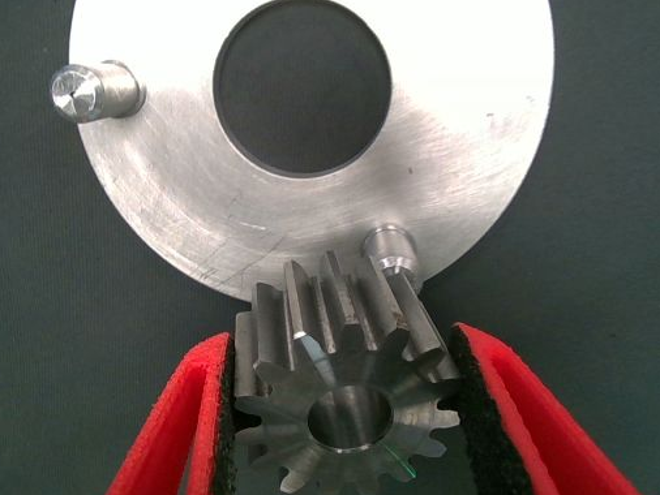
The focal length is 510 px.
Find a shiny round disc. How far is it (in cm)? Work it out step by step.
Position in the image: (453, 0)
Opposite edges: (145, 101), (548, 101)
Apparent size = 548 - 145 = 403 px
Real size ≈ 11.6 cm
Depth = focal length × real size / apparent size = 510 × 11.6 / 403 = 14.7 cm
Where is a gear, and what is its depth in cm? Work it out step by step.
Position in the image: (346, 366)
Opposite edges: (236, 375), (458, 375)
Apparent size = 458 - 236 = 222 px
Real size ≈ 3.8 cm
Depth = focal length × real size / apparent size = 510 × 3.8 / 222 = 8.7 cm
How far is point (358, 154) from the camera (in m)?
0.152
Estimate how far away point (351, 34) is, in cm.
14.2
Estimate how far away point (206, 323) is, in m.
0.175
